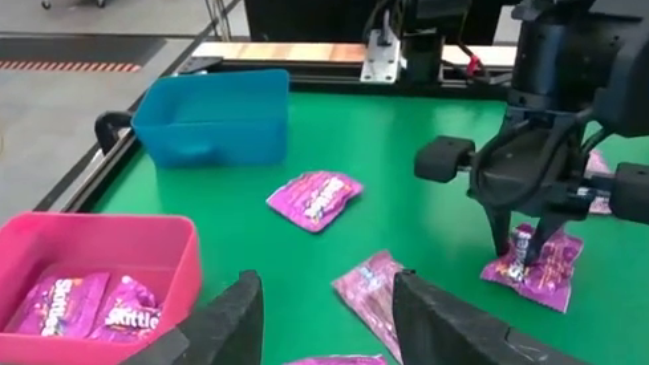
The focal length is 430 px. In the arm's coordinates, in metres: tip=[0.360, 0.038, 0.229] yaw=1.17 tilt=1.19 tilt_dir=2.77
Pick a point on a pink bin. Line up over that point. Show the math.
Pink bin: at (49, 243)
Where the gripper would land: below the picture
Offset right in the picture ≈ -0.260 m
Offset up in the picture ≈ 0.221 m
Picture right, in the arm's axes = (cos(yaw), sin(yaw)) = (cos(1.17), sin(1.17)) = (0.390, 0.921)
Picture up, in the arm's axes = (-sin(yaw), cos(yaw)) = (-0.921, 0.390)
Move = offset right × picture right + offset up × picture up = -0.260 × (0.390, 0.921) + 0.221 × (-0.921, 0.390) = (-0.305, -0.153) m
Target = tip + move = (0.360, 0.038) + (-0.305, -0.153) = (0.055, -0.115) m
Distance to move = √((-0.305)² + (-0.153)²) = 0.341 m
Lined up already (within 0.02 m)? 0.341 ≥ 0.02, so no
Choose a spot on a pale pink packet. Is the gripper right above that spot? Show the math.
Pale pink packet: at (364, 284)
Where the gripper would land: below the picture
Offset right in the picture ≈ 0.039 m
Offset up in the picture ≈ 0.178 m
Picture right, in the arm's axes = (cos(yaw), sin(yaw)) = (cos(1.17), sin(1.17)) = (0.390, 0.921)
Picture up, in the arm's axes = (-sin(yaw), cos(yaw)) = (-0.921, 0.390)
Move = offset right × picture right + offset up × picture up = 0.039 × (0.390, 0.921) + 0.178 × (-0.921, 0.390) = (-0.149, 0.105) m
Target = tip + move = (0.360, 0.038) + (-0.149, 0.105) = (0.211, 0.143) m
Distance to move = √((-0.149)² + 0.105²) = 0.182 m
Lined up (within 0.02 m)? 0.182 ≥ 0.02, so no
